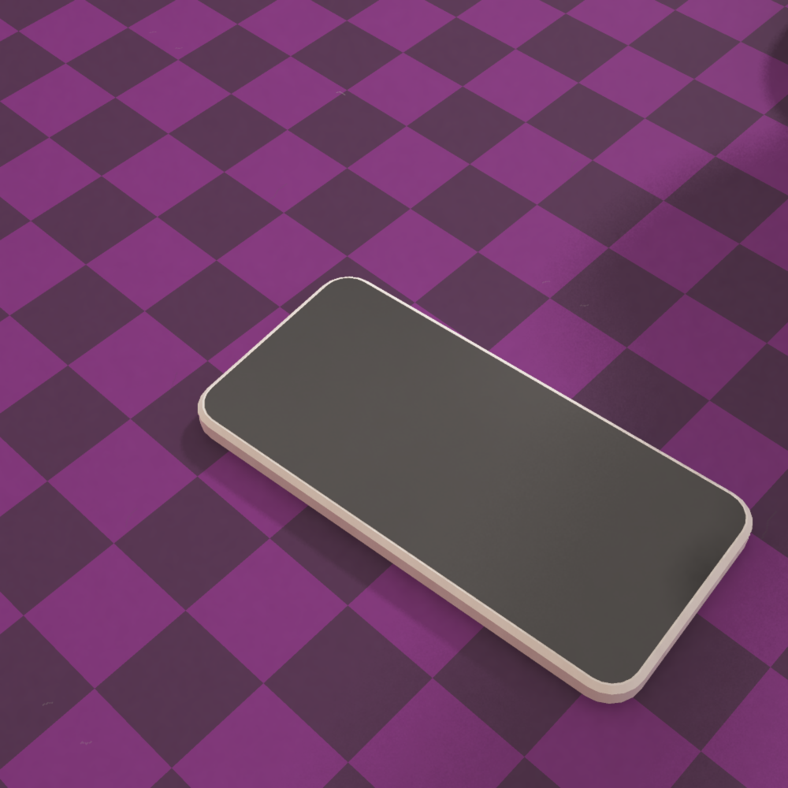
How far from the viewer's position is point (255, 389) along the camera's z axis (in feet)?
1.140

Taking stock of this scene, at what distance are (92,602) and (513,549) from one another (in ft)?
0.352

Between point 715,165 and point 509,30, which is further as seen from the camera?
point 509,30

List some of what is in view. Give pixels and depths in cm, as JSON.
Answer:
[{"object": "phone", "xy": [481, 484], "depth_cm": 32.6}]

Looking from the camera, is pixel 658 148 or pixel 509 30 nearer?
pixel 658 148

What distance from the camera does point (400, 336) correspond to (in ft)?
1.176

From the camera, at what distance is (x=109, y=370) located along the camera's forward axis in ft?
1.193

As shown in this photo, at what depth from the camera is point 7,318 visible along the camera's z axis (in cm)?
37.7

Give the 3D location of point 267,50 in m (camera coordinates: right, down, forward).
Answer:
(-0.046, -0.125, 0.456)

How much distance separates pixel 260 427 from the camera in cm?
33.9

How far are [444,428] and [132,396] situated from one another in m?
0.091

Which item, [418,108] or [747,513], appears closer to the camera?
[747,513]

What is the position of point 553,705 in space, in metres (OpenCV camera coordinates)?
(0.038, 0.074, 0.297)

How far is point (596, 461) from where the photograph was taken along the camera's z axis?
1.083ft

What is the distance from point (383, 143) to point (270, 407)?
0.123 metres

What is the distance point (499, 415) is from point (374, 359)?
4.0cm

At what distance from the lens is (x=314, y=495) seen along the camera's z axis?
326 millimetres

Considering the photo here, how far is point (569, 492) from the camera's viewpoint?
32.4 centimetres
